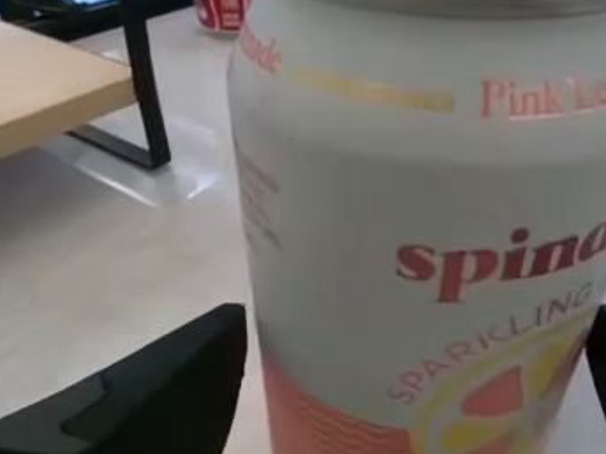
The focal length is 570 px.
From the viewpoint of this photo, the point at (48, 231) is 23.6 cm away.
The estimated distance from the point at (575, 13) to the point at (171, 273) is 17.5 cm.
Measured from the camera, the point at (575, 13) is 5.9 cm away.
